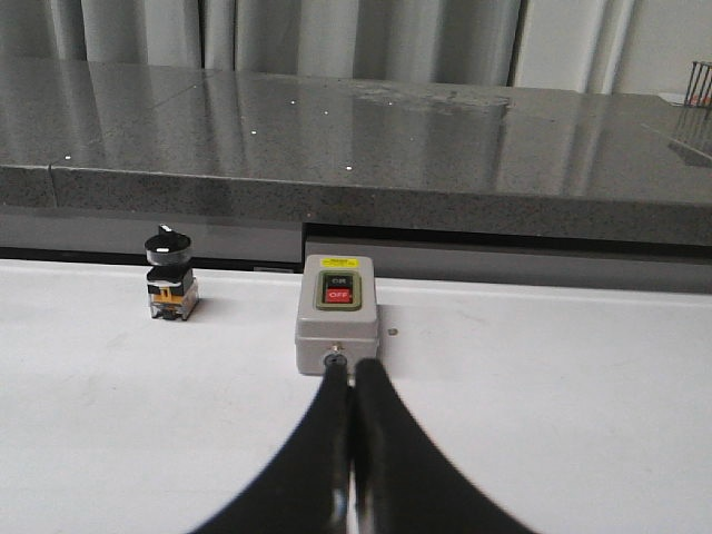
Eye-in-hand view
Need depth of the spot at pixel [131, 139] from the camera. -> 576 mm
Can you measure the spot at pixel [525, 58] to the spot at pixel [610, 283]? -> 632 mm
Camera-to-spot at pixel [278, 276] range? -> 526 mm
